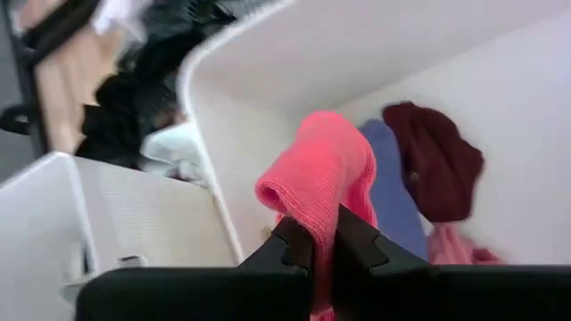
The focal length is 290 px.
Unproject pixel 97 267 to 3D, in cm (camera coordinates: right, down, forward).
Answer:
(-14.7, 8.1, 22.1)

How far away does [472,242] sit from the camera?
0.29 meters

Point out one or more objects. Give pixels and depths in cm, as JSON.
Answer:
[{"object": "bright pink knitted sock", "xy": [323, 174], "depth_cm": 8.8}]

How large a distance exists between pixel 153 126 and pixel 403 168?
32.1cm

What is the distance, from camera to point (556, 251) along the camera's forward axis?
0.27 m

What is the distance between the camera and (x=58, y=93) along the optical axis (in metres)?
0.61

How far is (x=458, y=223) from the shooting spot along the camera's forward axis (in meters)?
0.30

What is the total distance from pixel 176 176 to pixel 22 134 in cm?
46.5

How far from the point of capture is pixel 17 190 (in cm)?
28.2

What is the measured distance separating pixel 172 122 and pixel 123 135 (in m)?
0.10

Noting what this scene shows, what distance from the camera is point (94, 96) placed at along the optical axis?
513 millimetres

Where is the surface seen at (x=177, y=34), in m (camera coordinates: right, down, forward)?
(-0.150, -0.174, 0.388)

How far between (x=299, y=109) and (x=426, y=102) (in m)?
0.14

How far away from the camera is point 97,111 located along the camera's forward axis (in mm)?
463

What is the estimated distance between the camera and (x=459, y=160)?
0.29 metres

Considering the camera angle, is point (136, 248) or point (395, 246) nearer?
point (395, 246)

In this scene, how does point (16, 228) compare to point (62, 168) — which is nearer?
point (62, 168)

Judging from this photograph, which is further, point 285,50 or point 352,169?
point 285,50
